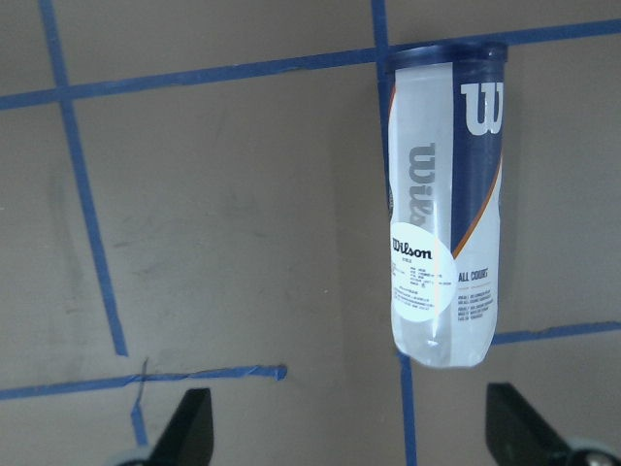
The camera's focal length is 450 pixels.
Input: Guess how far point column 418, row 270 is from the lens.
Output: 0.303 m.
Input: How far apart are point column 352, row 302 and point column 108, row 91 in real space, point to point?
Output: About 0.250 m, straight-line.
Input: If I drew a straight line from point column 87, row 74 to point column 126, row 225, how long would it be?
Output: Roughly 0.116 m in a straight line.
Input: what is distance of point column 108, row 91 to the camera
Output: That's 0.335 m.
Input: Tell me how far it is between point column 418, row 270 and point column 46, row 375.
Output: Close to 0.330 m.
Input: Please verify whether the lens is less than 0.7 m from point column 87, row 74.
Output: yes
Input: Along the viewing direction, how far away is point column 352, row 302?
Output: About 0.377 m from the camera.
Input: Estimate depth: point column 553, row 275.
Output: 0.372 m, roughly.
